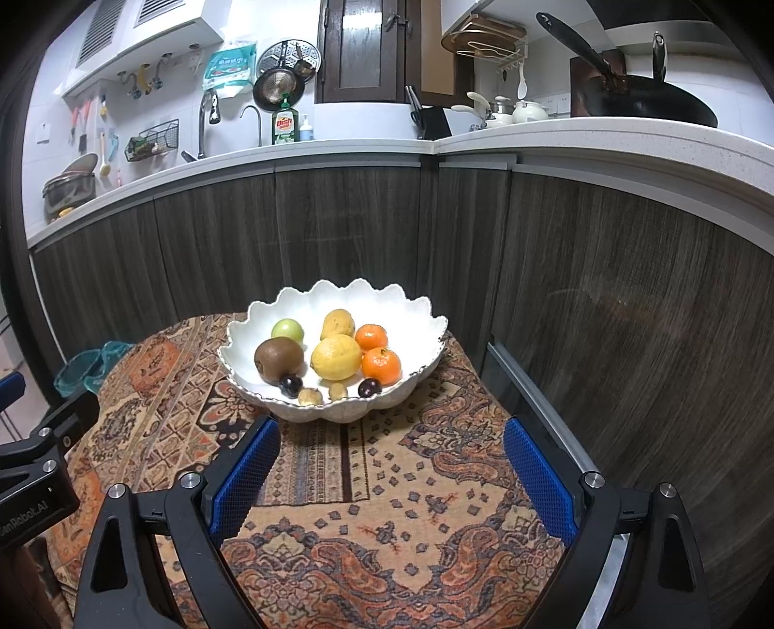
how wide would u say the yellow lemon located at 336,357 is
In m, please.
roughly 0.057 m
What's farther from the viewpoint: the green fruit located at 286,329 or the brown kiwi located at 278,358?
That would be the green fruit.
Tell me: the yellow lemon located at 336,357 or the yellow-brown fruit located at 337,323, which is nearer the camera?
The yellow lemon is nearer the lens.
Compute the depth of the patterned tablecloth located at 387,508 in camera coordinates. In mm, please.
About 223 mm.
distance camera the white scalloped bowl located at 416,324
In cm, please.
Roughly 41.2 cm.
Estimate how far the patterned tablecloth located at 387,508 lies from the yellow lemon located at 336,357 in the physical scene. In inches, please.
My estimate is 6.8 in.
